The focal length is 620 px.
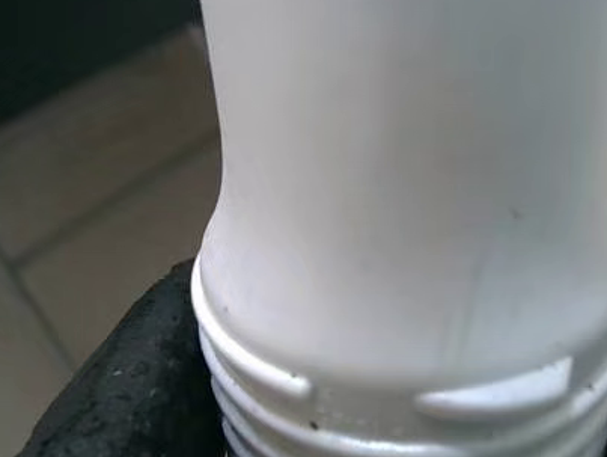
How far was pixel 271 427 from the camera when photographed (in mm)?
63

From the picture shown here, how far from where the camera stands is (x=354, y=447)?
0.06 metres

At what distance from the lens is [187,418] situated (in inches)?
2.72

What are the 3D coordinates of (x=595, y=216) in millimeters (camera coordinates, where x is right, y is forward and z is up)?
(30, 60, 1)

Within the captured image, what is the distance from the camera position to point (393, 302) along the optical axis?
56 millimetres

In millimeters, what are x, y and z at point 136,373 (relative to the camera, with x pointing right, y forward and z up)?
(-17, 66, -15)

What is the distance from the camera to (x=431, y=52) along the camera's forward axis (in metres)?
0.05

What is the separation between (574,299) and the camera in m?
0.06

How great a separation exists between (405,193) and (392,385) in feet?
0.06

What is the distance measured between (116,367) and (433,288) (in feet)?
0.11

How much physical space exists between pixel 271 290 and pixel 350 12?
1.06 inches

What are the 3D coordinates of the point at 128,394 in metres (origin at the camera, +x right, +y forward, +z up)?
(-0.017, 0.064, -0.017)

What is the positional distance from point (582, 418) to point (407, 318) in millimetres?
21

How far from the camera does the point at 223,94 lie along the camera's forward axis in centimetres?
6.2

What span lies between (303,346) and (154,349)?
0.062 ft

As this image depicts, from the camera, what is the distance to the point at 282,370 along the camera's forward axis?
0.199 ft

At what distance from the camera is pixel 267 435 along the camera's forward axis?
0.06 metres
